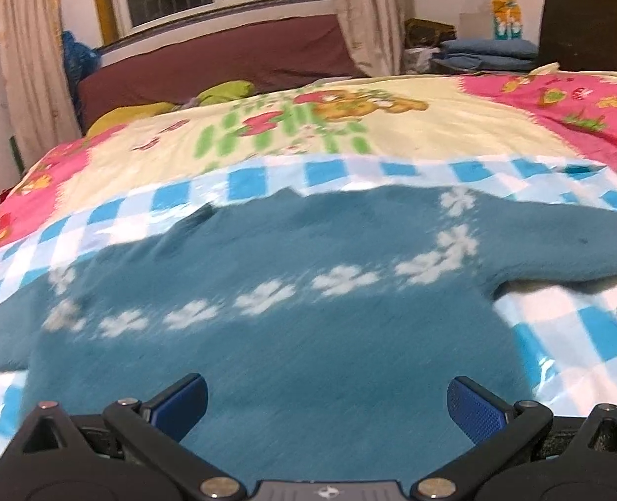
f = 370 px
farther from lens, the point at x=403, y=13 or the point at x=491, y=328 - The point at x=403, y=13
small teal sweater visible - Yes
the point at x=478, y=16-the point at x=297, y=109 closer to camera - The point at x=297, y=109
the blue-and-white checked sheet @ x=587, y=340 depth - 9.2 inches
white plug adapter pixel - No white plug adapter in this image
